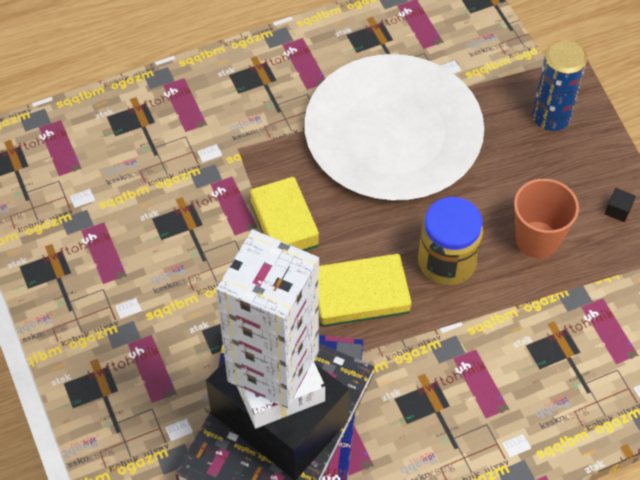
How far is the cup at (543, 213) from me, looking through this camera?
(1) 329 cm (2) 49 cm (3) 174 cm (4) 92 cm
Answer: 3
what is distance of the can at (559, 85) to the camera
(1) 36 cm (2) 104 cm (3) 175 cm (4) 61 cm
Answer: 3
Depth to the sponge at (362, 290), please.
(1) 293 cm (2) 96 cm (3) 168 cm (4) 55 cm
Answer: 3
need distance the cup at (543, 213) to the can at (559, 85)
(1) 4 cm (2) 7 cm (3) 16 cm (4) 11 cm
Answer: 3
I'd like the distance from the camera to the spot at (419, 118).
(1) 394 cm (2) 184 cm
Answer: 2
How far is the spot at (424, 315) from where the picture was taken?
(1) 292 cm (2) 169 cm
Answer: 2
